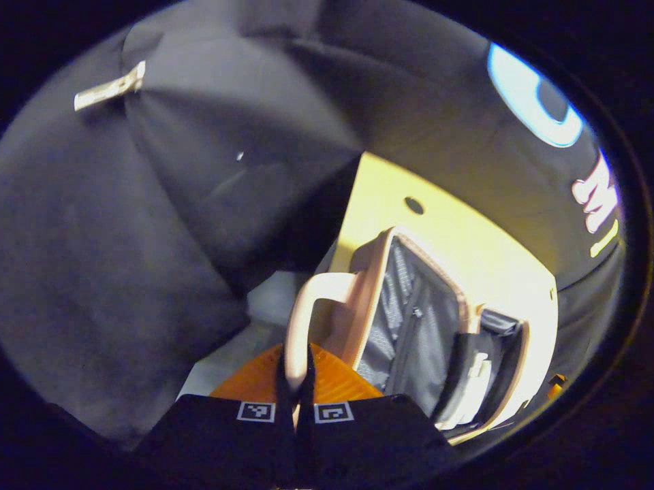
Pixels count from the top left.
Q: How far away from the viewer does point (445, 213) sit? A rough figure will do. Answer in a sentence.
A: The distance between the lens and point (445, 213) is 47 centimetres.
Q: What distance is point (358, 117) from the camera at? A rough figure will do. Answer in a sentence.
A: Point (358, 117) lies at roughly 38 centimetres from the camera.
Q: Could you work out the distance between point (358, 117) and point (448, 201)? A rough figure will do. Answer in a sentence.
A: The real-world distance between point (358, 117) and point (448, 201) is approximately 32 centimetres.
